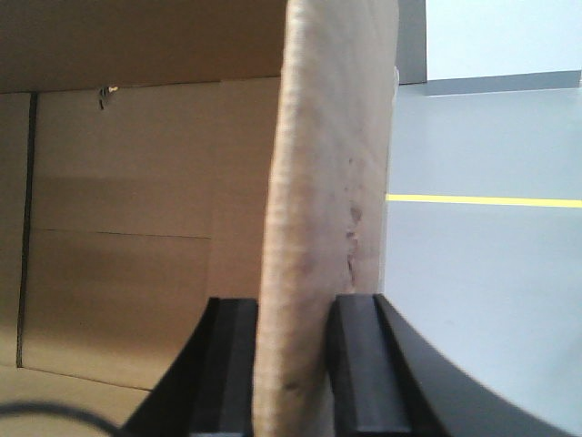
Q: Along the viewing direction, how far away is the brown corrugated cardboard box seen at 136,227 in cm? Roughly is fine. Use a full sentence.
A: The camera is separated from the brown corrugated cardboard box seen at 136,227 by 39 cm.
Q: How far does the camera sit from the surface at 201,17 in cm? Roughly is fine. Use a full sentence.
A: In this image, the depth of the surface at 201,17 is roughly 27 cm.
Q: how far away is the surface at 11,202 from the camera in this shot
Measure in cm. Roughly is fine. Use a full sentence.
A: The surface at 11,202 lies at roughly 42 cm from the camera.
